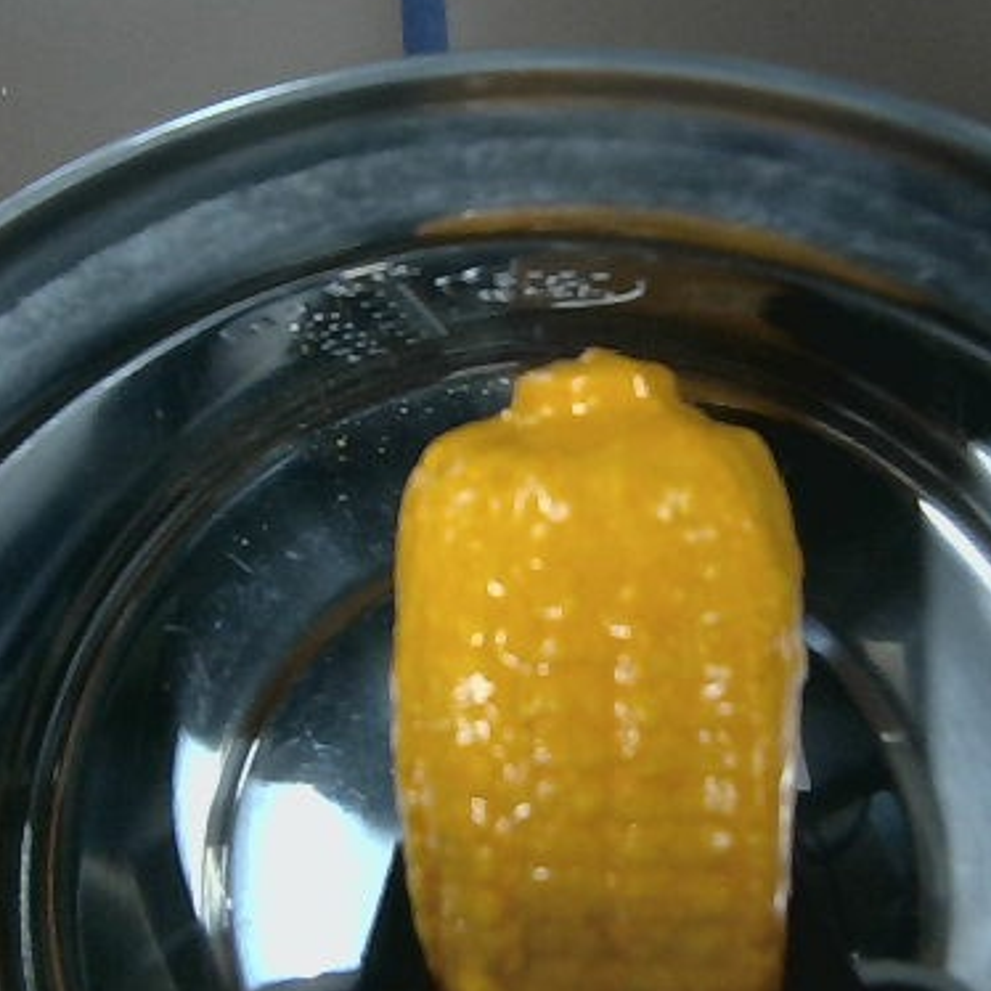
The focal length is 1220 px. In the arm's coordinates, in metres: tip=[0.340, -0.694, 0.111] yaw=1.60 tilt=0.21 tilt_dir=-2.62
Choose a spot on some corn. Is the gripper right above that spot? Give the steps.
Corn: pixel (602, 658)
Going straight down, the gripper lands at: (586, 918)
Offset right in the picture ≈ 0.004 m
Offset up in the picture ≈ 0.037 m
Picture right, in the arm's axes = (cos(yaw), sin(yaw)) = (cos(1.60), sin(1.60)) = (-0.029, 1.000)
Picture up, in the arm's axes = (-sin(yaw), cos(yaw)) = (-1.000, -0.029)
Move = offset right · picture right + offset up · picture up = 0.004 · (-0.029, 1.000) + 0.037 · (-1.000, -0.029) = (-0.037, 0.003) m
Goal = tip + move = (0.340, -0.694) + (-0.037, 0.003) = (0.303, -0.691) m
Length of the move = √((-0.037)² + 0.003²) = 0.037 m
Lined up (within 0.02 m)? 0.037 ≥ 0.02, so no
